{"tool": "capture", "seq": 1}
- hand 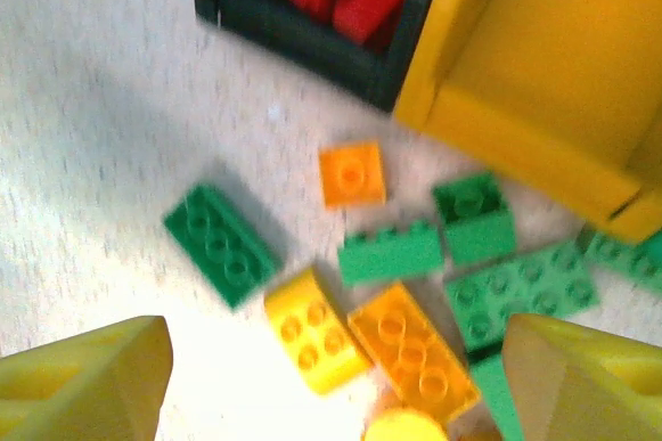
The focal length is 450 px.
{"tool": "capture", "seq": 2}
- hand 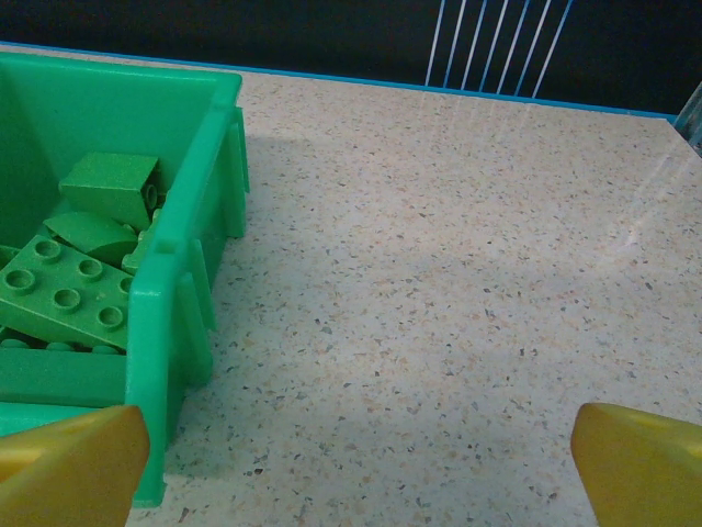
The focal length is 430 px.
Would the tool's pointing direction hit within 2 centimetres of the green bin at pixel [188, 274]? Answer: nope
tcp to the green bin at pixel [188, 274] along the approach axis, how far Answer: 4.8 centimetres
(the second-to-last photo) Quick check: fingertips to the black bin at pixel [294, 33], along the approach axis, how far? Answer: 15.7 centimetres
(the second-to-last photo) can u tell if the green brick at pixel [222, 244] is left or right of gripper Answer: left
